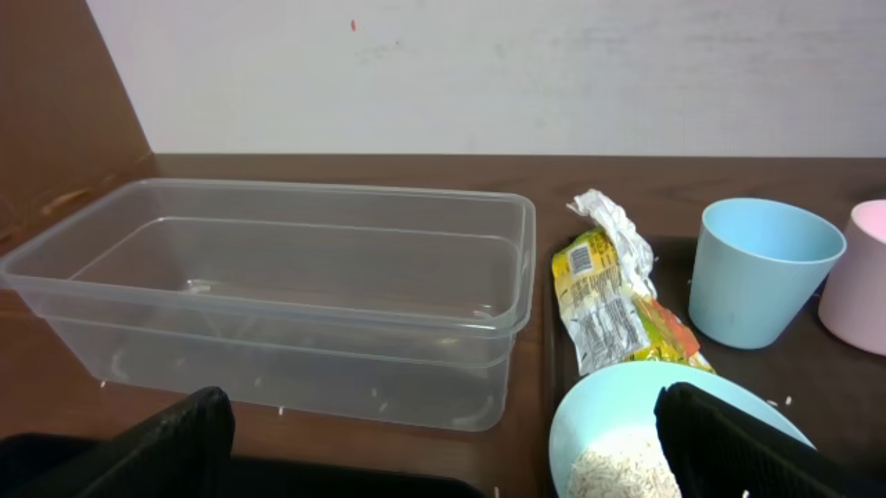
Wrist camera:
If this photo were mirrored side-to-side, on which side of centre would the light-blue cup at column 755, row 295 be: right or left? Left.
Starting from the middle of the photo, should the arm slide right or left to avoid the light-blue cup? Left.
